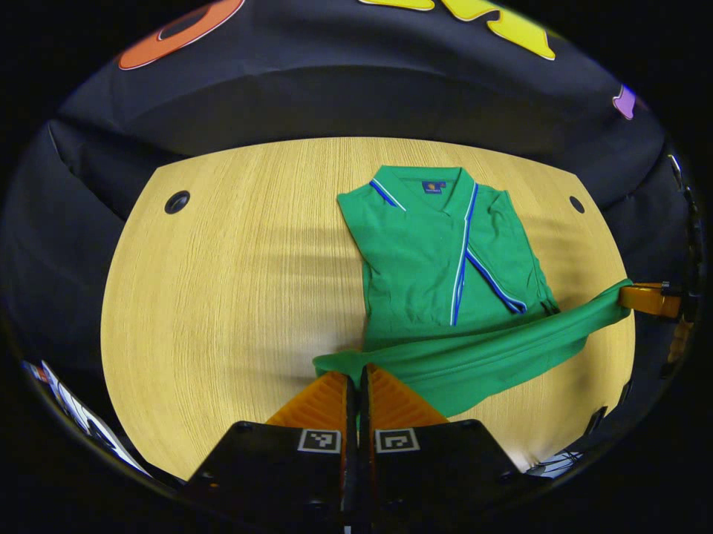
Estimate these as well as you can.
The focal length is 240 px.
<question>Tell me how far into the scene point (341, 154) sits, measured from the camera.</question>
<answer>about 37.0 cm</answer>
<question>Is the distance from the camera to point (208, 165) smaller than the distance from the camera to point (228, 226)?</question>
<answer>nope</answer>
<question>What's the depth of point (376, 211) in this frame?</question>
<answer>about 29.8 cm</answer>
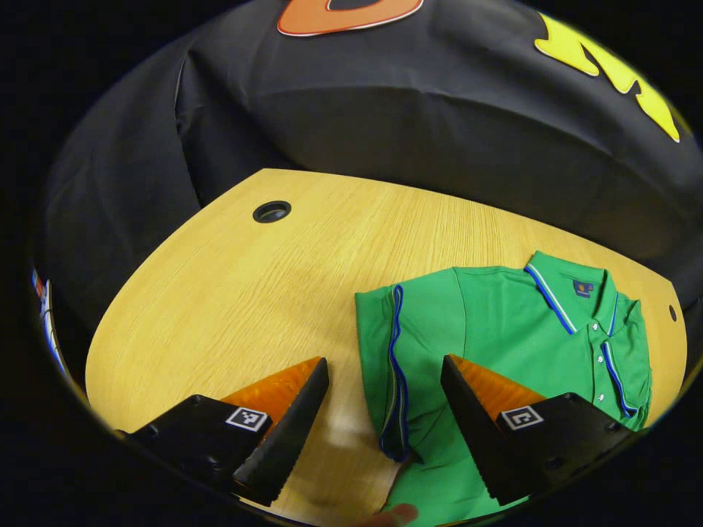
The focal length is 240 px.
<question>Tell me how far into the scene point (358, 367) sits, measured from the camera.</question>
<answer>about 15.2 cm</answer>
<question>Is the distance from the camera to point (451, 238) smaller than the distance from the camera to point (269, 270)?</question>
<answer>nope</answer>
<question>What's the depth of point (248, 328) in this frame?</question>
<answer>about 17.2 cm</answer>
